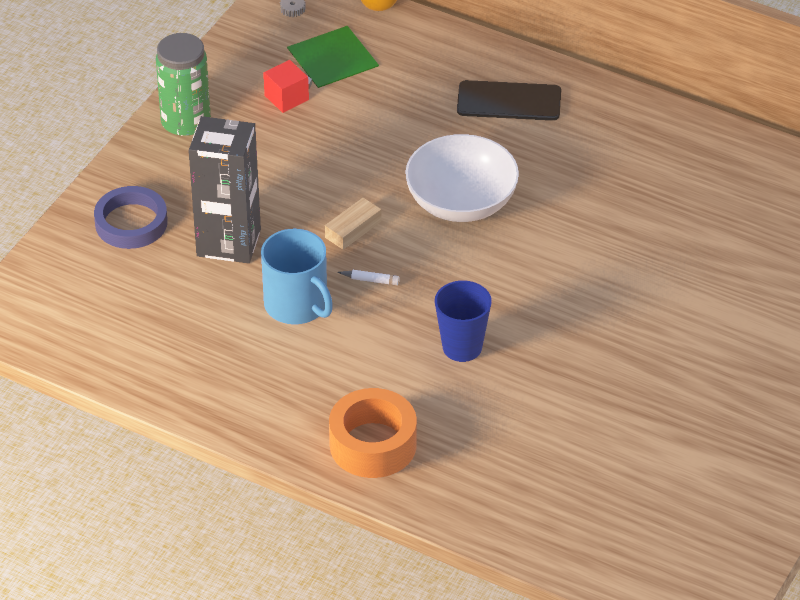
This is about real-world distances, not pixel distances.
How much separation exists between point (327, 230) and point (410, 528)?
20.99 inches

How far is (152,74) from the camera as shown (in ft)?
17.789

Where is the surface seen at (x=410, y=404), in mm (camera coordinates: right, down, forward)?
(14, 135, 3889)

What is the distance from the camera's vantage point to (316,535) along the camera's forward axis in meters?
4.671

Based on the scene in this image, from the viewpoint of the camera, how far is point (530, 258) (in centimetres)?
414.2

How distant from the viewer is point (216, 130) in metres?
4.028

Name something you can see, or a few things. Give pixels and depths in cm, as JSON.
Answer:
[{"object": "mug", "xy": [295, 277], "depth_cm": 399.2}, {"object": "gear", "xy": [292, 7], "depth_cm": 449.7}]

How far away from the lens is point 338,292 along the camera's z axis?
4.098 meters

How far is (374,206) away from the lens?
13.715 ft

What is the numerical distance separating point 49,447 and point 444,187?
92.9 centimetres

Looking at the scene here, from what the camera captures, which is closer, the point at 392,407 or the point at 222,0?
the point at 392,407

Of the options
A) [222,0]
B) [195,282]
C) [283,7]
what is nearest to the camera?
[195,282]

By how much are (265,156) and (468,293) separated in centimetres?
45.1

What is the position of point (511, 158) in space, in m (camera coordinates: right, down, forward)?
(0.156, -0.198, 4.205)

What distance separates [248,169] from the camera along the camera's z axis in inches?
158.90

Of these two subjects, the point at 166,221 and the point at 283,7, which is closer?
the point at 166,221

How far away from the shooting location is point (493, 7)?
4474 mm

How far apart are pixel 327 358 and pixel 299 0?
726 mm
